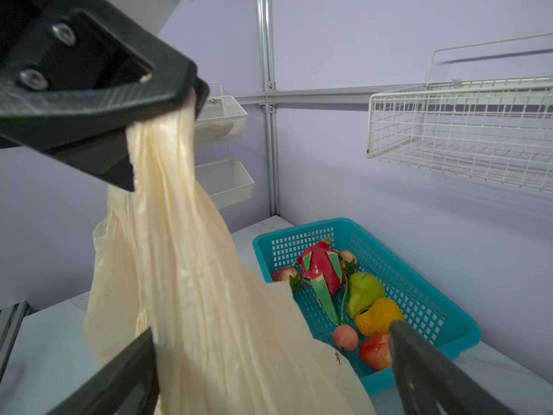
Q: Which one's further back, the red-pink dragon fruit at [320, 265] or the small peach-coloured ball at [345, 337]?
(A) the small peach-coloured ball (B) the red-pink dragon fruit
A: B
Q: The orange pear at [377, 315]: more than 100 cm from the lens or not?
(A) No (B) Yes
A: A
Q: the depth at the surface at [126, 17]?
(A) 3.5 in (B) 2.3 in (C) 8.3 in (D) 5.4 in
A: A
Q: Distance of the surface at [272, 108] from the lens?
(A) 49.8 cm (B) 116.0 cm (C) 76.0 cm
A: C
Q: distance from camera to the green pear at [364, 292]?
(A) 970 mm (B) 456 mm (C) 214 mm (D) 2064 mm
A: B
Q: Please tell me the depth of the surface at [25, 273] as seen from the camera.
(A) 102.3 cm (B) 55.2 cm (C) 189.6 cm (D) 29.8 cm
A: B
